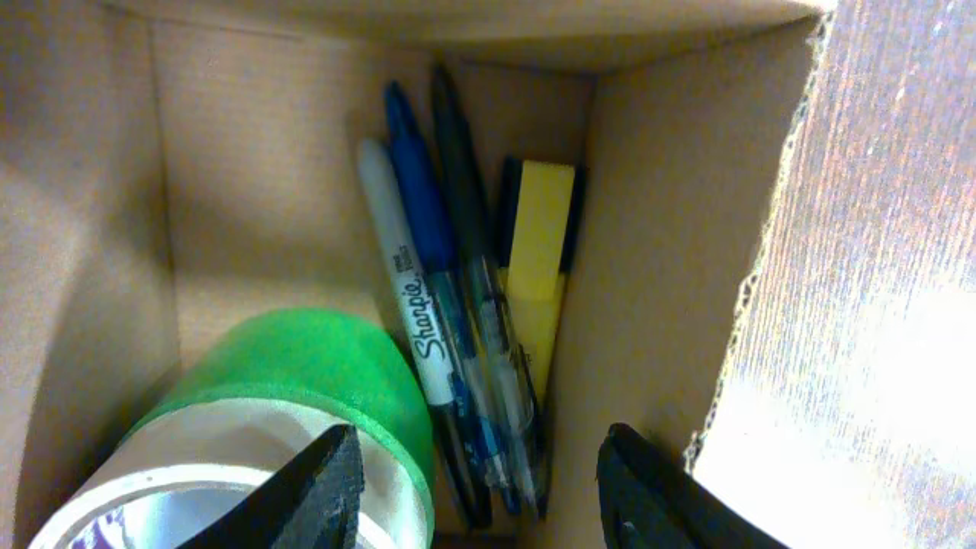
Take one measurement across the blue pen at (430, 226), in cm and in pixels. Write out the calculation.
Real size ~ 13.4 cm
Edge pixels: (391, 85), (502, 487)
Size in the image = sqrt((502 - 391)**2 + (487 - 85)**2) = 417 px
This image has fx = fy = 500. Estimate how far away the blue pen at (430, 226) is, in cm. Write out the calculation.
Depth = focal length * real size / size in the image = 500 * 13.4 / 417 = 16.1 cm
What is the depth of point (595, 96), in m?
0.152
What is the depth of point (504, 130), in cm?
15.6
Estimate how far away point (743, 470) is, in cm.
20.8
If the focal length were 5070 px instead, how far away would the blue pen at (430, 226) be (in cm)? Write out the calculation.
Depth = focal length * real size / size in the image = 5070 * 13.4 / 417 = 162.9 cm
